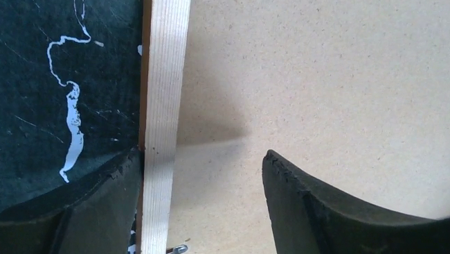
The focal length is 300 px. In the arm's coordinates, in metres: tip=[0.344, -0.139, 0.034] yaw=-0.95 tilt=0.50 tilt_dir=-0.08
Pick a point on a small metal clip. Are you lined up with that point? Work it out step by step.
Small metal clip: at (180, 250)
Going straight down, the gripper lands at: (195, 142)
Gap right in the image ≈ -0.012 m
Gap up in the image ≈ -0.081 m
Image right, in the arm's axes = (cos(yaw), sin(yaw)) = (cos(-0.95), sin(-0.95)) = (0.582, -0.813)
Image up, in the arm's axes = (-sin(yaw), cos(yaw)) = (0.813, 0.582)
Move = gap right × image right + gap up × image up = -0.012 × (0.582, -0.813) + (-0.081) × (0.813, 0.582) = (-0.073, -0.037) m
New position = tip + move = (0.344, -0.139) + (-0.073, -0.037) = (0.271, -0.176) m
Length of the move = √((-0.073)² + (-0.037)²) = 0.082 m
Lined up (within 0.02 m)? 0.082 ≥ 0.02, so no
